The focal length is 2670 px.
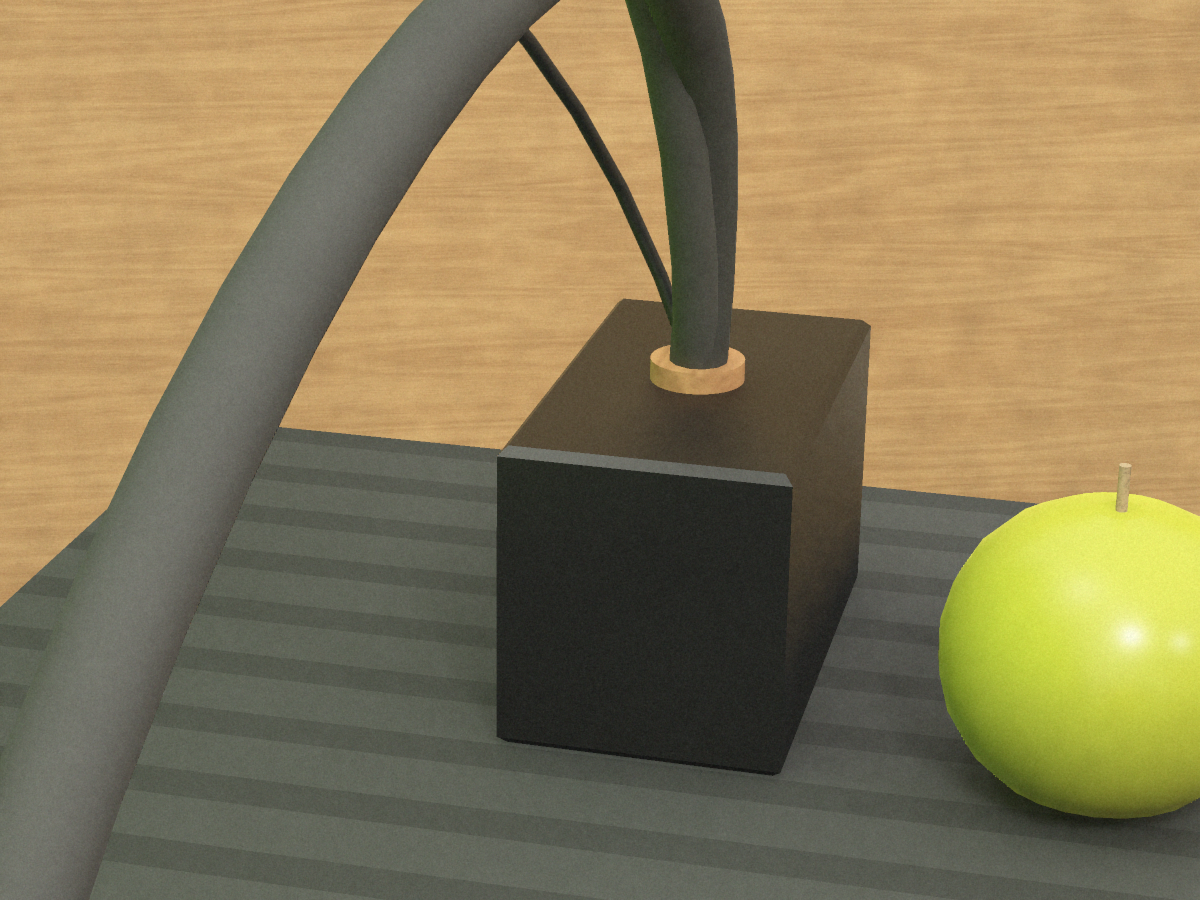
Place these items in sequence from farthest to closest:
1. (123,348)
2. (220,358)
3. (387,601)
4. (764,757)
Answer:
(123,348) → (387,601) → (764,757) → (220,358)

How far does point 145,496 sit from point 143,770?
308 millimetres

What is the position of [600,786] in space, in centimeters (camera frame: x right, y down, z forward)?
(0.0, 7.3, 58.4)

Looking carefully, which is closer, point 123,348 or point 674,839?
point 674,839

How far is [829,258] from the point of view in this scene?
2.644 meters

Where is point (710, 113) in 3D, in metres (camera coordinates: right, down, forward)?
(0.023, -0.070, 0.556)

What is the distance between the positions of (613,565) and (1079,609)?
102 millimetres

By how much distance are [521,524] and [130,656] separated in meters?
0.302

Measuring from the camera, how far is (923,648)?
2.137 feet

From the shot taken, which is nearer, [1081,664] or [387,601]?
[1081,664]

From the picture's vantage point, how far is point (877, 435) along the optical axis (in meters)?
2.721

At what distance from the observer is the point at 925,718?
0.616m

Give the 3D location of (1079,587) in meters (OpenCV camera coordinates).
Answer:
(0.097, 0.028, 0.543)

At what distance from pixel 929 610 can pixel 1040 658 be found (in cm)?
13.1

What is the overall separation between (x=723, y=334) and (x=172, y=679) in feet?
0.504

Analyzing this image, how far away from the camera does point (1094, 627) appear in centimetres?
53.8

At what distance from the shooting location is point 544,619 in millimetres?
587

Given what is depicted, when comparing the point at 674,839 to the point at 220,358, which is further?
the point at 674,839

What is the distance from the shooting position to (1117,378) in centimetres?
273.8

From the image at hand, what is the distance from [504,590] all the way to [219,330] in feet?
0.931

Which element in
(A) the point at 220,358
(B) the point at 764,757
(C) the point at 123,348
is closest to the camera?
(A) the point at 220,358

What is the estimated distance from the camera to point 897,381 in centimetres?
270.3

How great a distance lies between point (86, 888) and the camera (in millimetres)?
272
